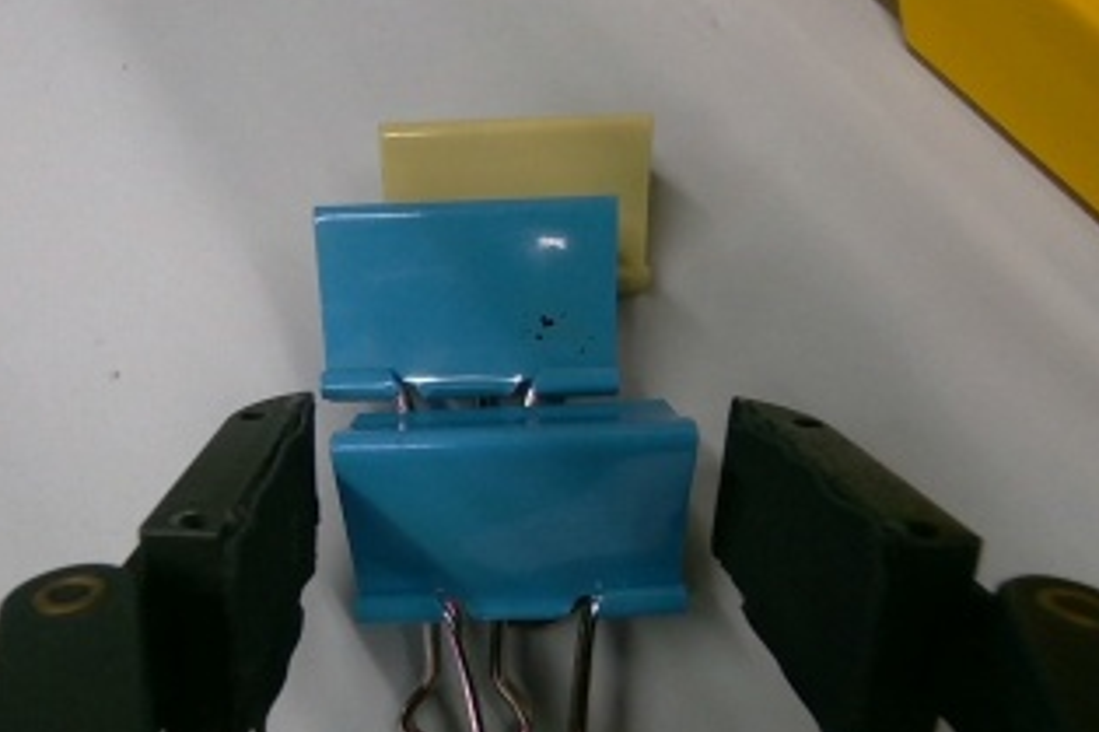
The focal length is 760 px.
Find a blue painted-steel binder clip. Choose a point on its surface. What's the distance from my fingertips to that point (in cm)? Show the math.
Where the fingertips would meet: pixel (504, 437), depth ≈ 11.2 cm
Blue painted-steel binder clip: pixel (512, 488), depth ≈ 8.9 cm
Ahead = object depth − fingertip depth = 8.9 − 11.2 = -2.3 cm
Right of the fingertips ≈ -0.1 cm
Down from the fingertips ≈ 0.5 cm
Distance = √(ahead² + right² + down²) = √((-2.3)² + (-0.1)² + 0.5²) = 2.4 cm
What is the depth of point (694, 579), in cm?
11.0
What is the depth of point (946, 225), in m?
0.124
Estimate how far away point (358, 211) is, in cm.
10.3
